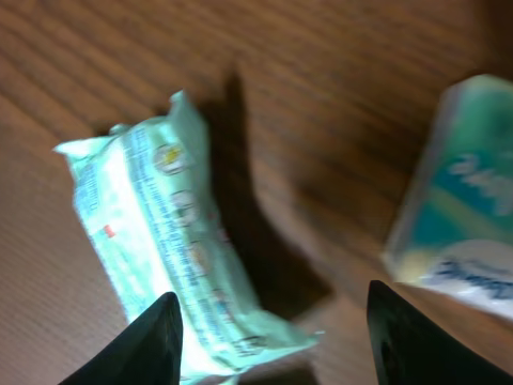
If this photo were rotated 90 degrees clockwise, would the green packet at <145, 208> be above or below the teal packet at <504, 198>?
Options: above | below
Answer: above
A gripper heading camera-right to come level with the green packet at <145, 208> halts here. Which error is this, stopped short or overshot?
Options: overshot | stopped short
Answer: overshot
